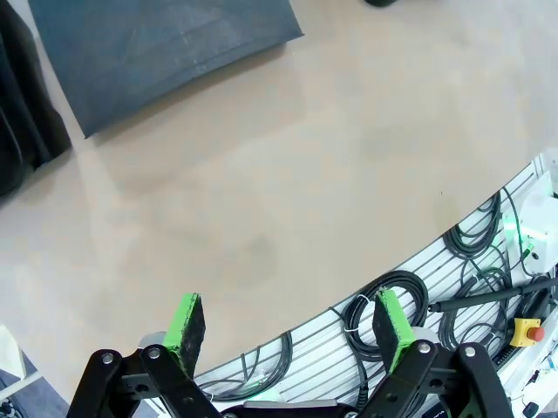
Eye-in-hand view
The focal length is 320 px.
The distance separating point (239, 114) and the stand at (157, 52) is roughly 0.11 meters.
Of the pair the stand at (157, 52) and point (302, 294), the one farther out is point (302, 294).
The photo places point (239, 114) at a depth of 0.31 meters.
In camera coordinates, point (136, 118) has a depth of 0.29 meters.
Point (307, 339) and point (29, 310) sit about 0.44 meters from each other.
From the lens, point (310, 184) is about 0.33 meters away.
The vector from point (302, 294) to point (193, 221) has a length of 0.15 meters.
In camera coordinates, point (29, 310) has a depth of 0.29 meters.
